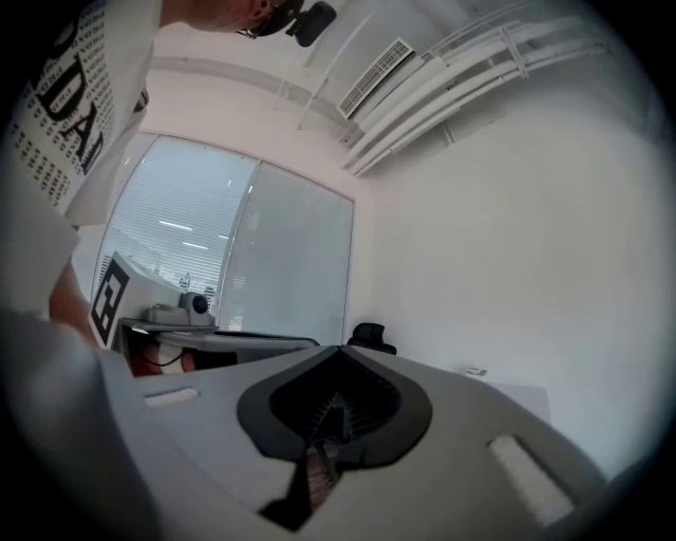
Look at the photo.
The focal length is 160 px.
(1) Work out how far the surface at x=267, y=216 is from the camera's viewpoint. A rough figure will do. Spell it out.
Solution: one hundred twenty-two centimetres
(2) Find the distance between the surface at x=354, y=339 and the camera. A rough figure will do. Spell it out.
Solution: one hundred thirty-seven centimetres
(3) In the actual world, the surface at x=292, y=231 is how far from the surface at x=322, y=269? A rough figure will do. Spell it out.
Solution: forty-three centimetres
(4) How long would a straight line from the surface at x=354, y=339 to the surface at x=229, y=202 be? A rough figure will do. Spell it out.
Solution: one hundred fifty-seven centimetres
